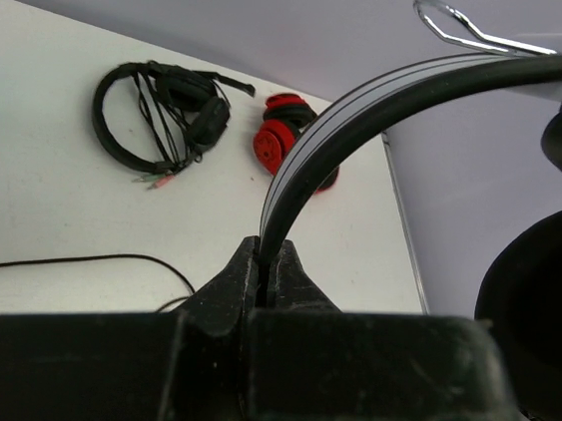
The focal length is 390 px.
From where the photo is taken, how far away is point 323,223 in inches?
28.91

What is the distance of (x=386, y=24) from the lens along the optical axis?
66.3 centimetres

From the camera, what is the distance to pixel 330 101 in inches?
34.30

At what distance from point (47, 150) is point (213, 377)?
53.0 cm

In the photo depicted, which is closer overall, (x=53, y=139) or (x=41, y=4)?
(x=53, y=139)

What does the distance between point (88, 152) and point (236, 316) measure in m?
0.517

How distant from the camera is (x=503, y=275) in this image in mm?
162

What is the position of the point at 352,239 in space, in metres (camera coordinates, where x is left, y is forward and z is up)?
(-0.141, 0.768, -0.057)

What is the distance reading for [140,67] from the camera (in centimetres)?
55.2

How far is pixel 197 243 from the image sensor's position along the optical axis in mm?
571

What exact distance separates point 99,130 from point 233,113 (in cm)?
24.2

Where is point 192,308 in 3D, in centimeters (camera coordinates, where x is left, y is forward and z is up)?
(1.8, 8.1, -2.0)

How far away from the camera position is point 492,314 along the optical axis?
6.35 inches

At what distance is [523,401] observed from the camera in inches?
5.68

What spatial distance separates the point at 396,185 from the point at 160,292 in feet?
2.051

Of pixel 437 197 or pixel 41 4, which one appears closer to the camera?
pixel 41 4

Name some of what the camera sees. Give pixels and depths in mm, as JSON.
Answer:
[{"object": "headband", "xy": [372, 100], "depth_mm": 105}]

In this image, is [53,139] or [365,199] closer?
[53,139]
